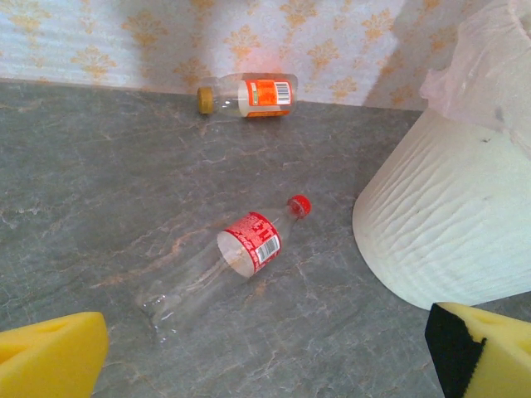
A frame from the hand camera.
<question>Robot self-check: advance 180 millimetres in gripper direction; still short of the red label at pixel 255,232?</question>
<answer>yep</answer>
<question>In order to align with the red label at pixel 255,232, should the arm translate left or right?</question>
<answer>left</answer>
